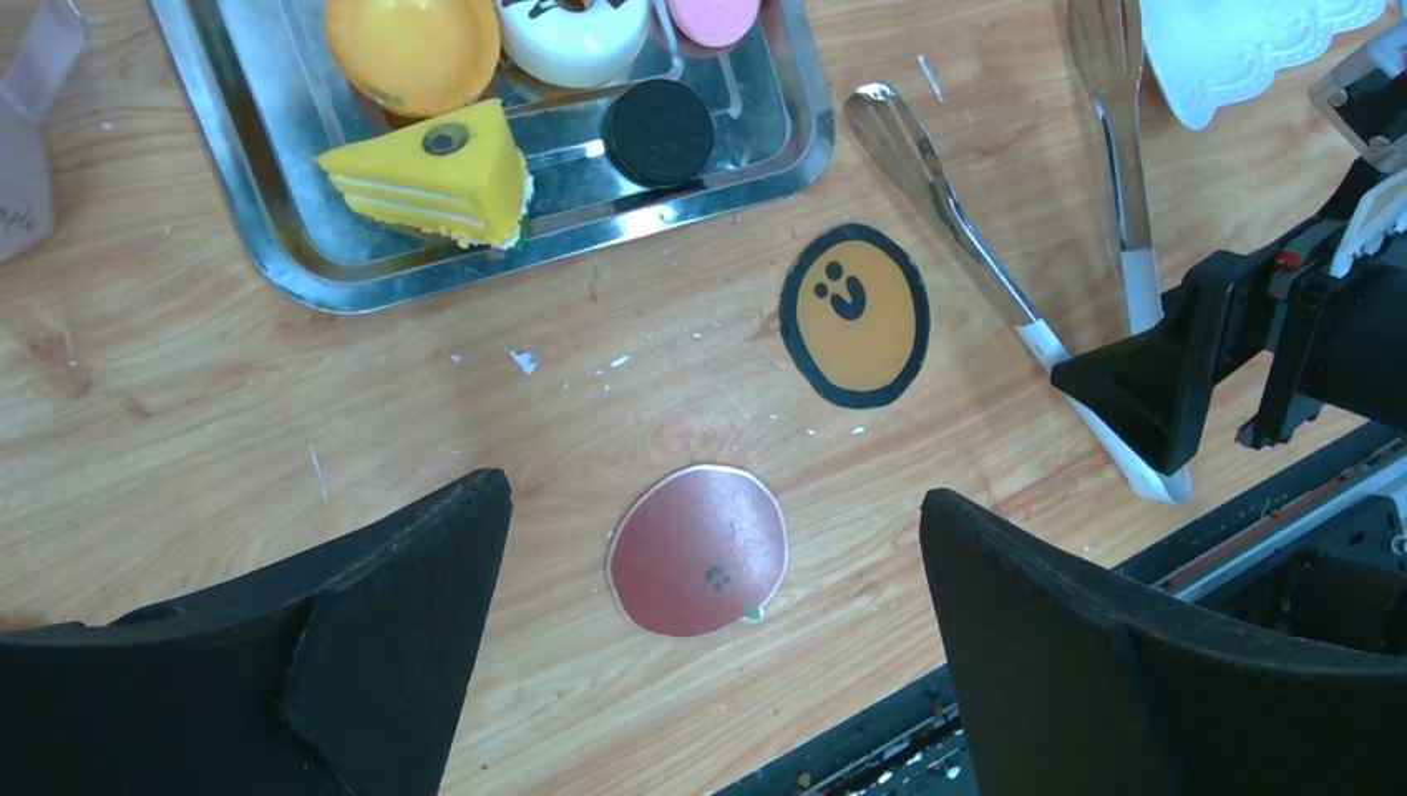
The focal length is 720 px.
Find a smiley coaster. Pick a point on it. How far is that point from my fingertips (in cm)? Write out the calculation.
Where the fingertips would meet: pixel (712, 495), depth: about 14.9 cm
Smiley coaster: pixel (851, 291), depth: about 35.9 cm
Forward = object depth - fingertip depth = 35.9 - 14.9 = 21.0 cm
Right of the fingertips: about 6.9 cm
Down from the fingertips: about -7.6 cm
Total distance = sqrt(forward^2 + right^2 + down^2) = sqrt(21.0^2 + 6.9^2 + (-7.6)^2) = 23.4 cm
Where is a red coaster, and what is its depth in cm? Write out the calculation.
Position in the image: (696, 564)
Opposite edges: (607, 573), (784, 529)
Apparent size = sqrt((784 - 607)^2 + (573 - 529)^2) = 182 px
True size: about 8.8 cm
Distance from the camera = focal length * true size / apparent size = 720 * 8.8 / 182 = 34.8 cm
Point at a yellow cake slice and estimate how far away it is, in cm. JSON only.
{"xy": [437, 178], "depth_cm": 25.6}
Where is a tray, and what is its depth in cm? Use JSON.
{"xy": [281, 108], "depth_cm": 28.0}
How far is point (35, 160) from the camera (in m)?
0.230
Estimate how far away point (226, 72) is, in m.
0.272
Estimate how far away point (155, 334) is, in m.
0.271
